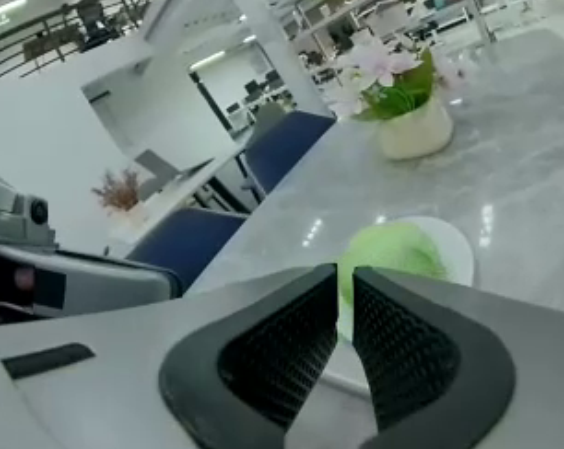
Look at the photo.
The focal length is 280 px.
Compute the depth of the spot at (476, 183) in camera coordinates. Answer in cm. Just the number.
28.2

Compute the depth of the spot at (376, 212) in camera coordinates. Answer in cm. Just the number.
37.2

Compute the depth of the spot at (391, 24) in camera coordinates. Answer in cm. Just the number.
180.5

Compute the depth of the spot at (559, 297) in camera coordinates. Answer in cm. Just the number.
15.3

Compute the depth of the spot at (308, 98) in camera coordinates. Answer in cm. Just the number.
307.1

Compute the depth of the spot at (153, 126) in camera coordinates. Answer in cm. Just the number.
512.9

